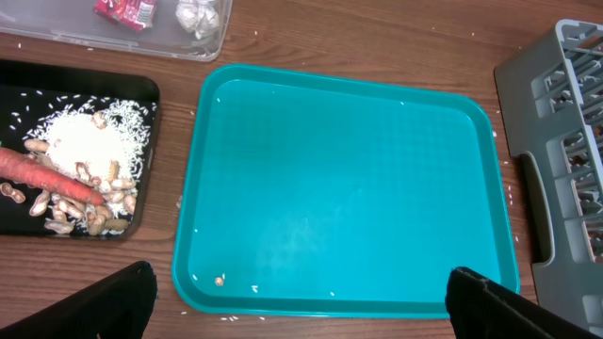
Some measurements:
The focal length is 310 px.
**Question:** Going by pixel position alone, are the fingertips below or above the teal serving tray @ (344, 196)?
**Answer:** below

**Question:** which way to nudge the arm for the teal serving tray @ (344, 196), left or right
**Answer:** right

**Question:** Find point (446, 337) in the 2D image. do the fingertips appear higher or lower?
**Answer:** higher

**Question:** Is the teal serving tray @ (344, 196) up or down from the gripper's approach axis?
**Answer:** down

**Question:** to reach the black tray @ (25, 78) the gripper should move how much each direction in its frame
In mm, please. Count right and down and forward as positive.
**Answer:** -318, -14, 287

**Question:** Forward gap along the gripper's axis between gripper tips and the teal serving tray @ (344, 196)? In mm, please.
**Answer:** 262

